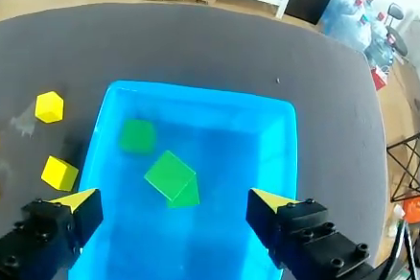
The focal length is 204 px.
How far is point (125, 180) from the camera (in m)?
0.21
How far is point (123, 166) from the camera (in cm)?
21.1
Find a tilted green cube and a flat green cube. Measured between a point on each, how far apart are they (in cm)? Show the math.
Tilted green cube: at (173, 176), depth: about 14.9 cm
Flat green cube: at (138, 135), depth: about 20.7 cm
Offset in the image plane: about 4.7 cm
Depth offset = 20.7 - 14.9 = 5.8 cm
Straight-line distance = sqrt(offset in the image plane^2 + depth offset^2) = sqrt(4.7^2 + 5.8^2) = 7.5 cm
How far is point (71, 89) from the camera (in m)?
0.26
